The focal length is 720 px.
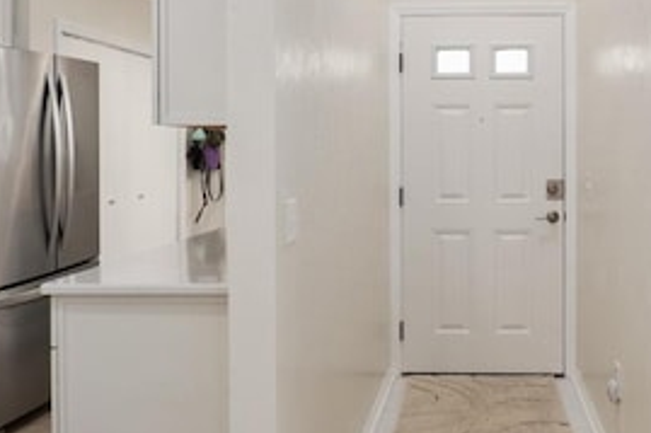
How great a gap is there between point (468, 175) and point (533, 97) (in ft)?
1.88

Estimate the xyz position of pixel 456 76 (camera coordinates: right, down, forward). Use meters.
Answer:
(0.74, -0.79, 3.96)

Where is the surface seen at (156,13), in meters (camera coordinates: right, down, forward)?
(-0.45, -0.56, 2.06)

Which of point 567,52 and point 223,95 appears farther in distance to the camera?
point 567,52

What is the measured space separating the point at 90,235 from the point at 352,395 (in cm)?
192

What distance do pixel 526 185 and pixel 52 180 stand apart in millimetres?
2402

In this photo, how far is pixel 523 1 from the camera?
383 centimetres

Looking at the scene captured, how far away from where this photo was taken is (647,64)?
6.74 ft

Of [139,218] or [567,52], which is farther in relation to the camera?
[139,218]

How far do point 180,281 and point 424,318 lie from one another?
2.20 m

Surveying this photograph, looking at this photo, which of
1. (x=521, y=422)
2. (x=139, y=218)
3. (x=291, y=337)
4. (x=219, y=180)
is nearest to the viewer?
(x=291, y=337)

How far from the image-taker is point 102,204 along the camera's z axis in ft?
16.7

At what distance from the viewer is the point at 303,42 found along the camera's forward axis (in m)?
2.09

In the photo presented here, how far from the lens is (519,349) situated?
4006mm

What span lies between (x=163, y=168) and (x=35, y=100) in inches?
89.2

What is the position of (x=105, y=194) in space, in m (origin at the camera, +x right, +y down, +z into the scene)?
(-1.38, -0.17, 5.10)

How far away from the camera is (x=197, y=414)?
2219 millimetres

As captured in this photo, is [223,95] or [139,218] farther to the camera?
[139,218]

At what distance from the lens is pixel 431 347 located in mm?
4126

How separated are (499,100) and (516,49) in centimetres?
30

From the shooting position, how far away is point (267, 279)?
1.85m

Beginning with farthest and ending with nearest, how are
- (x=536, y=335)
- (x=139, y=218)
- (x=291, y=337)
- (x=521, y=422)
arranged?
1. (x=139, y=218)
2. (x=536, y=335)
3. (x=521, y=422)
4. (x=291, y=337)

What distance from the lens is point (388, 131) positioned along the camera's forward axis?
13.0ft
